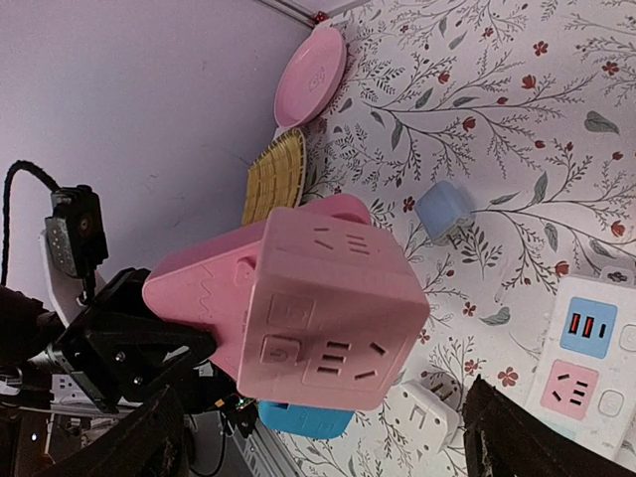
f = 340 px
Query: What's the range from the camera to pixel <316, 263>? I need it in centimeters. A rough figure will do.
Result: I'd estimate 11 cm.
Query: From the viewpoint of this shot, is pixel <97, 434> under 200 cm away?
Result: Yes.
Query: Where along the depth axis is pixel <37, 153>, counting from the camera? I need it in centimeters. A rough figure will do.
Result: About 47 cm from the camera.
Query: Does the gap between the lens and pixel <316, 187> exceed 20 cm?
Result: Yes.
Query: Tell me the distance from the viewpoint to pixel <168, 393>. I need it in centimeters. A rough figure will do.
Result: About 9 cm from the camera.
